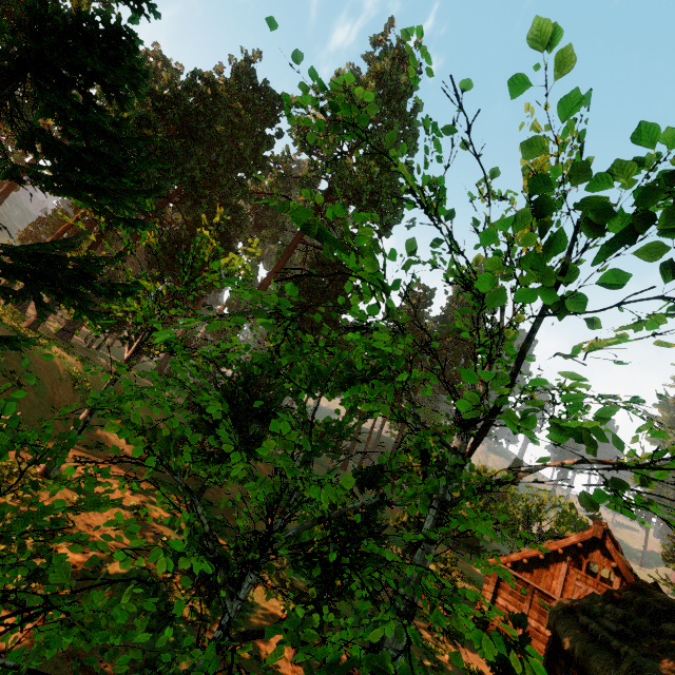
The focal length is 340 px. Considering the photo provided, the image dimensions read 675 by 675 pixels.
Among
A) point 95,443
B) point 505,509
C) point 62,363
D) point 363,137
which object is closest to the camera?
point 363,137

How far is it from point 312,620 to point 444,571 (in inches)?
734

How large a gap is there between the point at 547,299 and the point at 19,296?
29.8 ft

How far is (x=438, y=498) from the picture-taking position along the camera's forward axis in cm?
686

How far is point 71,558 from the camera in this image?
8828 millimetres

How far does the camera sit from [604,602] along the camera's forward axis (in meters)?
13.2

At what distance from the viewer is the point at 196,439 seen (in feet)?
19.3

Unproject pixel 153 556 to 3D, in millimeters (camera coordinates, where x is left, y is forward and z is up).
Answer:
(2007, 3680, -2386)

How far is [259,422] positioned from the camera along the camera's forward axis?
53.2ft

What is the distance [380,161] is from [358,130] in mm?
36296

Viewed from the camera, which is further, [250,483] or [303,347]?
[303,347]

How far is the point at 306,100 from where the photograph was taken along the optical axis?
4652 millimetres

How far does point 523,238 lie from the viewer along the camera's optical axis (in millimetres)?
4652

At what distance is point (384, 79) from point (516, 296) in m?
45.2

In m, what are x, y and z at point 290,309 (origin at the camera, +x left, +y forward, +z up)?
(0.49, 3.54, 0.29)

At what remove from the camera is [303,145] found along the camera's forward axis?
1406 inches

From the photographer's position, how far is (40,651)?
7.28 feet

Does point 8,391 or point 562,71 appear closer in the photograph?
point 562,71

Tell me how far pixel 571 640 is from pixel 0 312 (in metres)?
33.1

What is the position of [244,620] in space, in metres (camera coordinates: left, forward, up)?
(3.02, 10.91, -9.15)

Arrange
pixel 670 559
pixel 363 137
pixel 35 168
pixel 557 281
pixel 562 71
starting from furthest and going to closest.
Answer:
pixel 670 559
pixel 35 168
pixel 363 137
pixel 557 281
pixel 562 71

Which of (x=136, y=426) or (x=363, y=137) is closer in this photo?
(x=136, y=426)

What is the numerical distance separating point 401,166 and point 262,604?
48.0 ft
